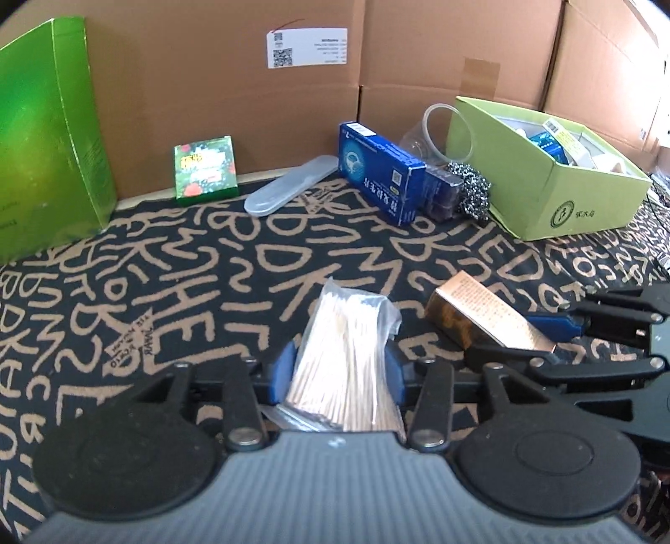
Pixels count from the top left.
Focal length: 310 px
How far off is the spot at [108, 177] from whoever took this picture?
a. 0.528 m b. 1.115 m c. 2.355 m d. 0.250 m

d

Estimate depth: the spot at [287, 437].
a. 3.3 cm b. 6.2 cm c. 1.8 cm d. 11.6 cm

b

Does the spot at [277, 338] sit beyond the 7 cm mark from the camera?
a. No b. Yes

b

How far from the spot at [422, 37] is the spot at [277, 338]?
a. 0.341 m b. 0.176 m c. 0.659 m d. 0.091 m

a

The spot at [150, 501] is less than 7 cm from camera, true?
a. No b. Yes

b

